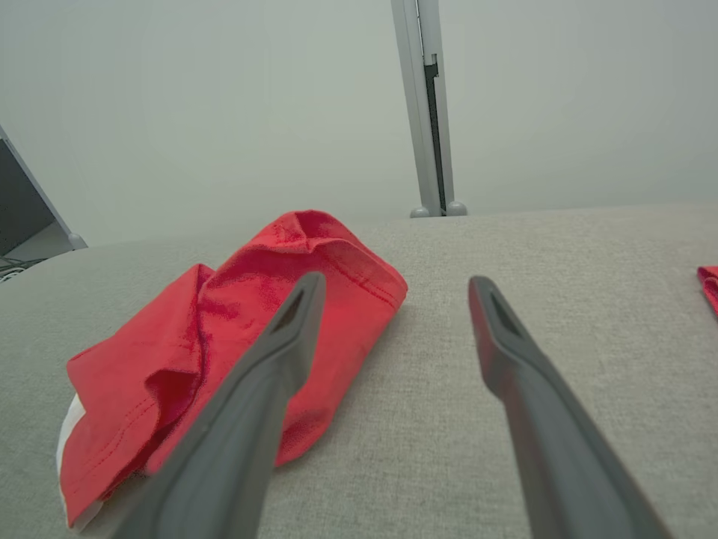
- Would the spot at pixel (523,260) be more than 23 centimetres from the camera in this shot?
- yep
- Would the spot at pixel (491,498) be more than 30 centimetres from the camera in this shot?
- nope
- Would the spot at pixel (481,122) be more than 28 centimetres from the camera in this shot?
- yep
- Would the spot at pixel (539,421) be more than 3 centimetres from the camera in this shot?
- yep
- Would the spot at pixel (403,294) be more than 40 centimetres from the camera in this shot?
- nope
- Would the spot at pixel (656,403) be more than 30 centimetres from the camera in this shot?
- nope
